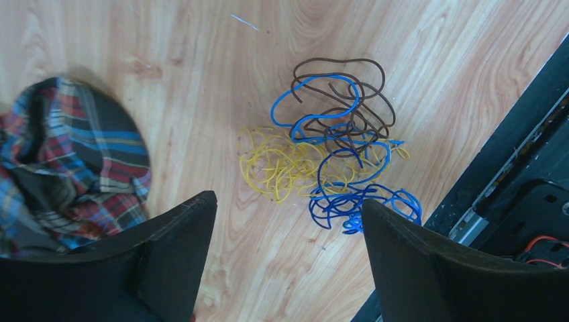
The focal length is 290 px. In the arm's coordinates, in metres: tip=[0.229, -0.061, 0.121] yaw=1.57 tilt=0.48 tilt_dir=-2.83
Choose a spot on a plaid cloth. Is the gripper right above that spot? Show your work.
Plaid cloth: at (76, 164)
Spot straight below the gripper: (311, 135)
Error right in the picture ≈ -0.217 m
Error up in the picture ≈ -0.033 m
Picture right, in the arm's axes = (cos(yaw), sin(yaw)) = (cos(1.57), sin(1.57)) = (0.001, 1.000)
Picture up, in the arm's axes = (-sin(yaw), cos(yaw)) = (-1.000, 0.001)
Move = error right × picture right + error up × picture up = -0.217 × (0.001, 1.000) + (-0.033) × (-1.000, 0.001) = (0.033, -0.217) m
Target = tip + move = (0.229, -0.061) + (0.033, -0.217) = (0.262, -0.278) m
Distance to move = √(0.033² + (-0.217)²) = 0.219 m
Lined up (within 0.02 m)? 0.219 ≥ 0.02, so no
